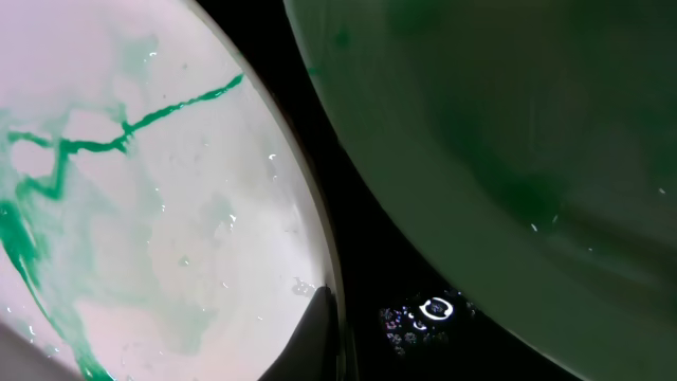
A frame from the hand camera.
Is the distance from the camera to the spot at pixel <159, 62> greater than the distance to the spot at pixel <88, 183>? (Y/N)
Answer:
N
Tell me if the spot at pixel <271, 278> is beyond 3 inches from the camera. (Y/N)
Answer:
Y
depth of the spot at pixel <535, 38>
Reply in plain English.
Answer:
I'd say 2.4 inches.
Taking depth into account, what's the distance between the spot at pixel <535, 38> and the spot at pixel <159, 62>? Reply in plain English.
Answer:
Around 3.5 inches.
What is the distance between the camera and the spot at pixel <508, 55>? Reply in plain English.
Answer:
I'd say 2.5 inches.
